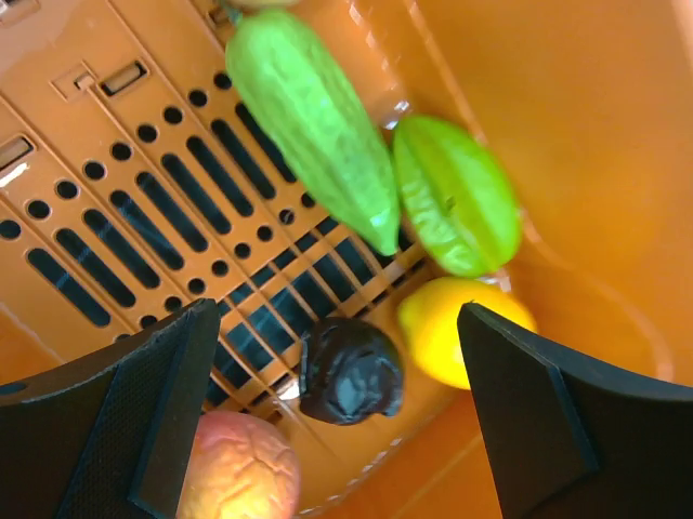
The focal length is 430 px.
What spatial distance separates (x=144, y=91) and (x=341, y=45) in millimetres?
105

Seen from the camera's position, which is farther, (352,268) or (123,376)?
(352,268)

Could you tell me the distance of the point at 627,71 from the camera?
14.9 centimetres

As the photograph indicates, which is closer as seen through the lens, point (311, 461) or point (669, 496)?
point (669, 496)

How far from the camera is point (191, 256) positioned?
0.23 m

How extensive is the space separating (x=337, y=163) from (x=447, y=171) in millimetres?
58

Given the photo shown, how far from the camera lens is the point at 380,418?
0.929ft

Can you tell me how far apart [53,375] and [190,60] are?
0.588 ft

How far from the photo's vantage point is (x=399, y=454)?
0.926 feet

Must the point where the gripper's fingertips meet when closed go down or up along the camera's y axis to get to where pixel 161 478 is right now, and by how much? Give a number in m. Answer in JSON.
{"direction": "down", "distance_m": 0.036}

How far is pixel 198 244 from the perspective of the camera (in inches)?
9.12

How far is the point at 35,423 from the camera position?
6.2 cm

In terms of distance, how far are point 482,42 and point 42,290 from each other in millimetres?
242

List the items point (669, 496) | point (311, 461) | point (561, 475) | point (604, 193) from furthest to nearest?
point (311, 461) > point (604, 193) > point (561, 475) > point (669, 496)

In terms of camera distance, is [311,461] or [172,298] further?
[311,461]

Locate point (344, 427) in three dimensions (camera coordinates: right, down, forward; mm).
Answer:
(-2, 108, 277)

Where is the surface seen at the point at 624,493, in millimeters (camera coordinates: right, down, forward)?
(45, 37, 68)

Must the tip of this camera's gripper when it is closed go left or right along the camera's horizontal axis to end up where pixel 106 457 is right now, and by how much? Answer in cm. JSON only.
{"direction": "left", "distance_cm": 4.3}

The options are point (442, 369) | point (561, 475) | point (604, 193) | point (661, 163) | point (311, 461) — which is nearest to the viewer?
point (561, 475)

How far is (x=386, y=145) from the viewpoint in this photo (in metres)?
0.23

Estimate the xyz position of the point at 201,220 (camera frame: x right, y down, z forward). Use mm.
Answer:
(-79, -23, 230)

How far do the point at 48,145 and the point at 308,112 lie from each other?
0.12m

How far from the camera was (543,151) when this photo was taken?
20.3 cm

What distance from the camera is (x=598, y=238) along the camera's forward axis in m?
0.21

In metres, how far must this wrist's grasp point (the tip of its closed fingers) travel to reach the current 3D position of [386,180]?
0.09

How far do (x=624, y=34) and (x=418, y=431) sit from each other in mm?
246

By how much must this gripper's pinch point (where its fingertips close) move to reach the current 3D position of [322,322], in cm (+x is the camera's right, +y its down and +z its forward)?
(-1.1, 1.5, 8.4)
